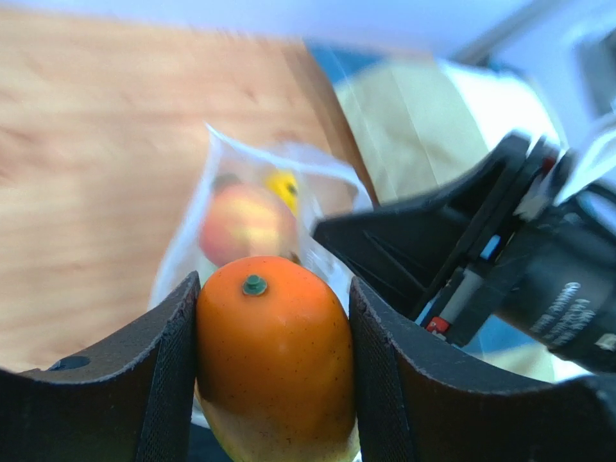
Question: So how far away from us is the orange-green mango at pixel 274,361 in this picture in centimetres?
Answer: 11.1 cm

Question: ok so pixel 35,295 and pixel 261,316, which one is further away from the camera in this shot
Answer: pixel 35,295

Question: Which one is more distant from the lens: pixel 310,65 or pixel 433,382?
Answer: pixel 310,65

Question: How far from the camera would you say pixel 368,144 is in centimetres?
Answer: 52.6 cm

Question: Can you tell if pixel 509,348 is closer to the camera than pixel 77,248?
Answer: nope

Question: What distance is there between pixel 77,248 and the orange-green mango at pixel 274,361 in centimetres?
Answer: 31.8 cm

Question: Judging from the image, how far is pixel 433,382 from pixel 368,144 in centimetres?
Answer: 47.9 cm

